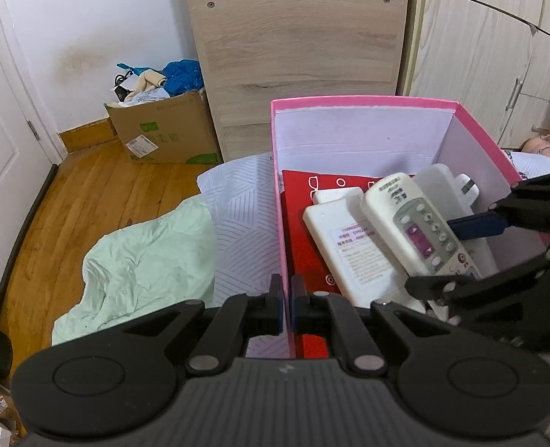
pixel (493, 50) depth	42.1 cm
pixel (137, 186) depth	87.5 cm
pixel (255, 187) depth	31.1 cm
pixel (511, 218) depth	14.3 cm
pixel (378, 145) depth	28.1 cm
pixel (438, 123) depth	25.7 cm
